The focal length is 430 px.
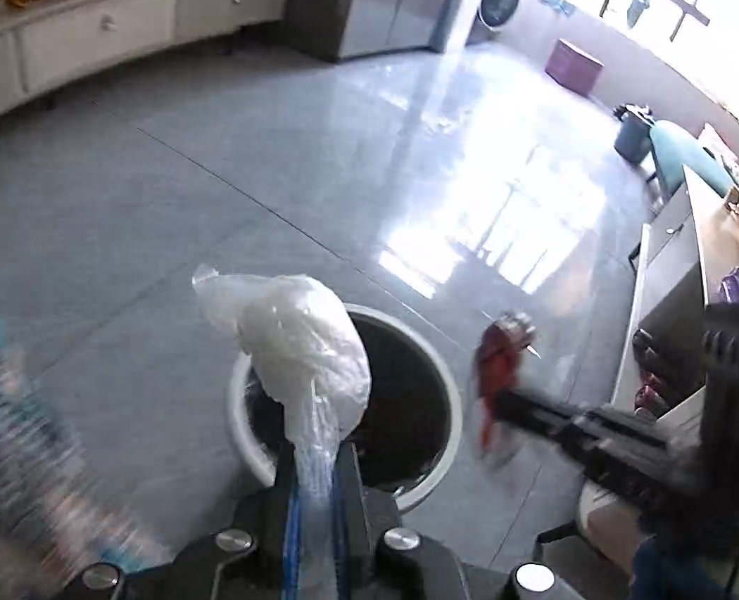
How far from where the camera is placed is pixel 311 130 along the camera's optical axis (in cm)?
126.0

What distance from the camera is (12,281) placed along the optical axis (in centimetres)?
66.5

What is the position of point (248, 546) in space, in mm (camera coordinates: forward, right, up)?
(68, -22, -46)

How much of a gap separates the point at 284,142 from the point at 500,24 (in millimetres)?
2482

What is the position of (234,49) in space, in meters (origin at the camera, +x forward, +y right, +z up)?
(1.593, -0.545, 1.112)

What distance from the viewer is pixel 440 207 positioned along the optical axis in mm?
1164

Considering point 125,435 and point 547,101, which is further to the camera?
point 547,101

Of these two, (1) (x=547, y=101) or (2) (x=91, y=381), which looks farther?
(1) (x=547, y=101)

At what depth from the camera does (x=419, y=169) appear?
1.271m

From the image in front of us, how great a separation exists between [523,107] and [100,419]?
2.291m

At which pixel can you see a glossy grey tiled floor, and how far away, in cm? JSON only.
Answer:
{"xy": [197, 165], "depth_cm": 101.8}

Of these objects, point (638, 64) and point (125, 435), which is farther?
point (638, 64)

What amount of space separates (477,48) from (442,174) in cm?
205.4

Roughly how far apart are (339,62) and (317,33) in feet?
0.560

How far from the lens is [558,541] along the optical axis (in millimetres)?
610

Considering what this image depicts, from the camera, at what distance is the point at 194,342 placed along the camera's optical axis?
705mm

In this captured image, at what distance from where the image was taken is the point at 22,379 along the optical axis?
0.572 feet

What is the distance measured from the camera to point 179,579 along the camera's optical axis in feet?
0.188
